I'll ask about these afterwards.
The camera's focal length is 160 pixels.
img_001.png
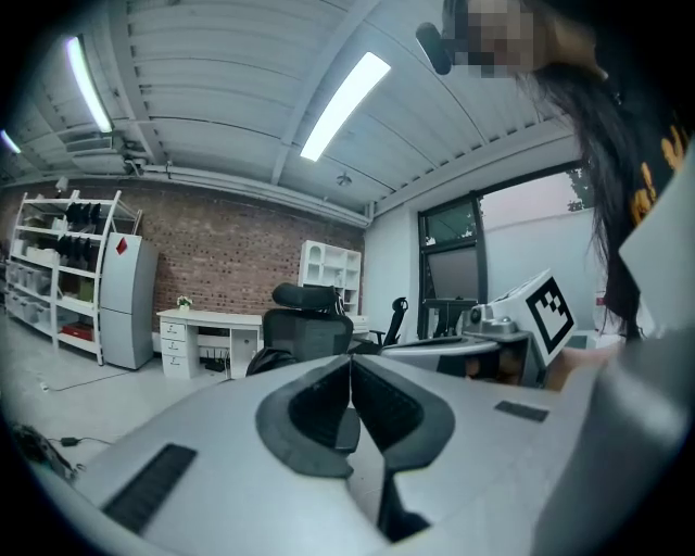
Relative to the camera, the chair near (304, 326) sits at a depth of 87 cm.
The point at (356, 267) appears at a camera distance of 276 cm.
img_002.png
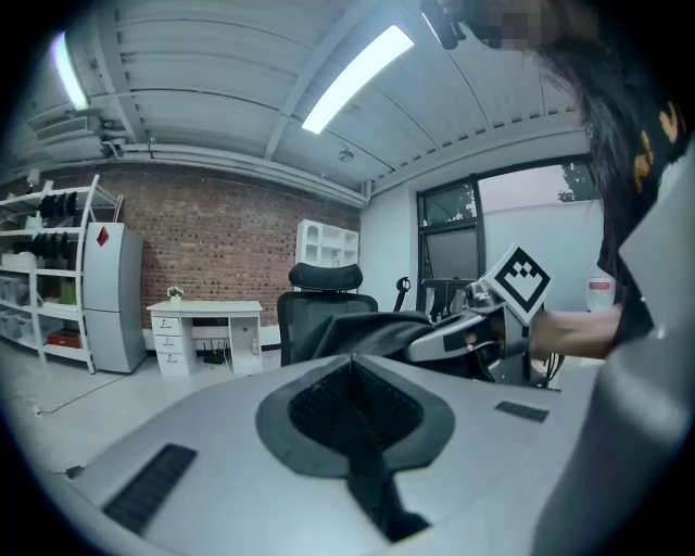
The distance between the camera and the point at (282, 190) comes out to 220 cm.
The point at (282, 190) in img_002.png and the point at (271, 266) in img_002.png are 116 cm apart.
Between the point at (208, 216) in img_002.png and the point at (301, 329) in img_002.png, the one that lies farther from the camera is the point at (208, 216) in img_002.png.
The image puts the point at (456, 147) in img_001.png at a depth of 138 cm.
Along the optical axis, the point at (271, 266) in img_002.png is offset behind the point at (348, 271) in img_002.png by 139 cm.
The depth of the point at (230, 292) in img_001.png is 197 cm.
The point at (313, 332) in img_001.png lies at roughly 86 cm from the camera.
